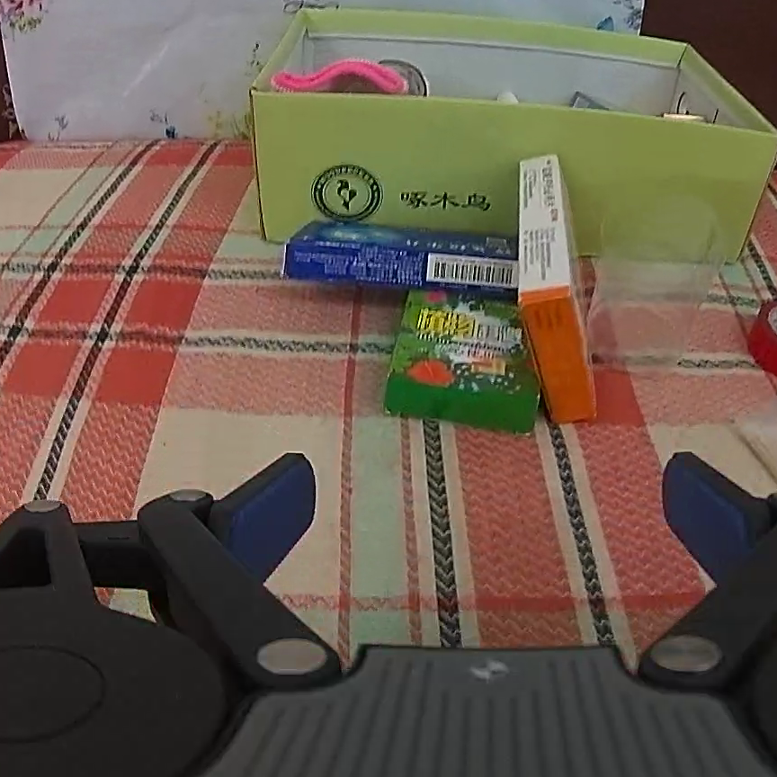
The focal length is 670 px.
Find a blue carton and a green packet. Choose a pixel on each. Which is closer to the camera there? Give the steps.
Blue carton: at (399, 256), depth ≈ 29.0 cm
Green packet: at (463, 366), depth ≈ 26.1 cm
Comparison: 26.1 < 29.0
Closer: green packet
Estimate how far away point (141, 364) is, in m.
0.26
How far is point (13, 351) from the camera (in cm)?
25.3
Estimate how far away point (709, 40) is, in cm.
45.6
